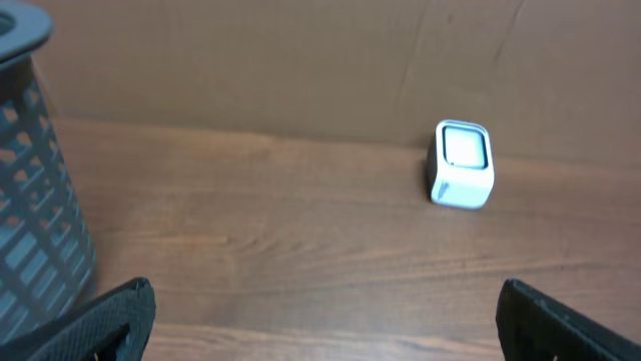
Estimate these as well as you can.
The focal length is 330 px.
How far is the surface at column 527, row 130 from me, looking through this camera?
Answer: 24.7 inches
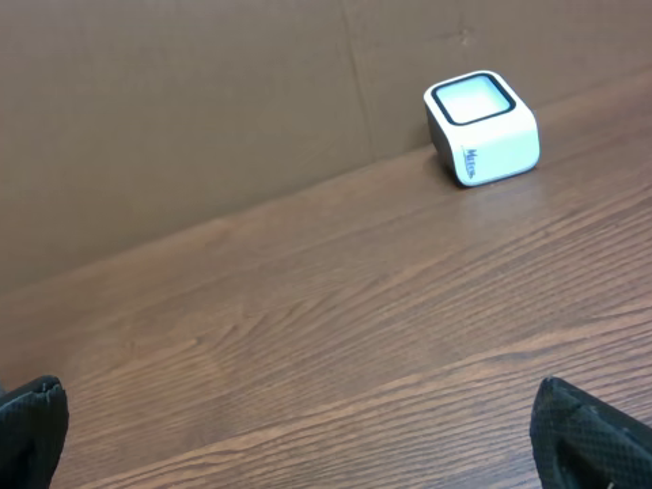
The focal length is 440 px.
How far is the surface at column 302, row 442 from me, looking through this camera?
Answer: 11.1 inches
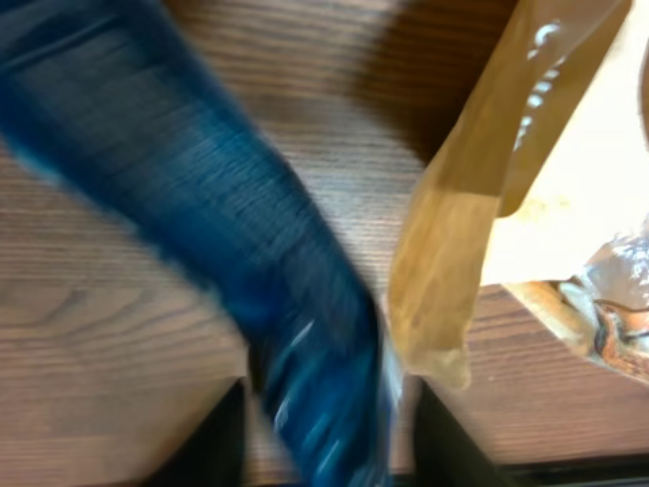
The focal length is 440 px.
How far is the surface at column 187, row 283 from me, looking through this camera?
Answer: 7.8 inches
